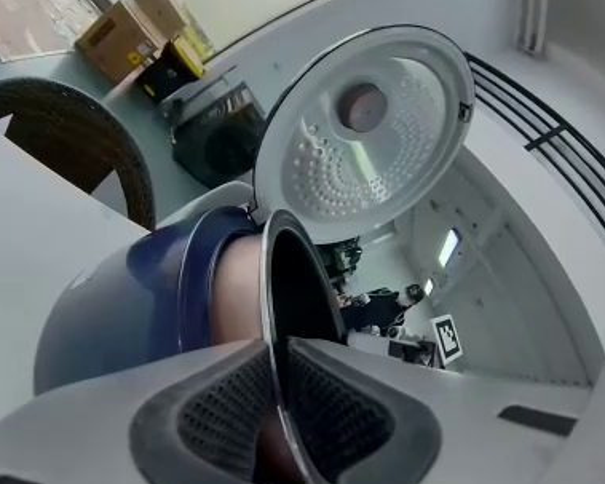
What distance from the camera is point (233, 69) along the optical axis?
7.908 feet

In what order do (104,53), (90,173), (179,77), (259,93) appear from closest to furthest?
(90,173), (104,53), (179,77), (259,93)

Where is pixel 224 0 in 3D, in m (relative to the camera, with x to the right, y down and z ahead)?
(-0.853, -2.783, 1.955)

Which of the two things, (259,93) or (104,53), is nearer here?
(104,53)

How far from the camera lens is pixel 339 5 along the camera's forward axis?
216.7 centimetres

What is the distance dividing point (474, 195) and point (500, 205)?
826 mm

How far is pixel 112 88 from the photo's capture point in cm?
151.6

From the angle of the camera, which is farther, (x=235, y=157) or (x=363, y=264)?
(x=363, y=264)

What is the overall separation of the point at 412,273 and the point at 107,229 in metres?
7.399

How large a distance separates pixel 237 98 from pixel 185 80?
664 mm

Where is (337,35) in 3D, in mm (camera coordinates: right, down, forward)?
(499, -2600, 2484)

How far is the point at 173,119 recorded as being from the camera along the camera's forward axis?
234.1 centimetres

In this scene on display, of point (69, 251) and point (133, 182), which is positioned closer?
point (69, 251)

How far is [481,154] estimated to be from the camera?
2.162m

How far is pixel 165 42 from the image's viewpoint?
165.7cm

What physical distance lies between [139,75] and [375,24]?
2980mm

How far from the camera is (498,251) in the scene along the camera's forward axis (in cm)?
287.8

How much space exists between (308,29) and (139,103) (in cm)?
215.2

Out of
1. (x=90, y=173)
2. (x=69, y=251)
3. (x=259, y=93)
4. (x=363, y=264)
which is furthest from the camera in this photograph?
(x=363, y=264)

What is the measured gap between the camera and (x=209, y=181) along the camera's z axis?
2604 mm

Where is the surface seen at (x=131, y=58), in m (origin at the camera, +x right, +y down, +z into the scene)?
(-1.447, -1.568, 1.455)

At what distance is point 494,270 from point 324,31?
4015 mm

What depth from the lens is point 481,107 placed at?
8.561 ft
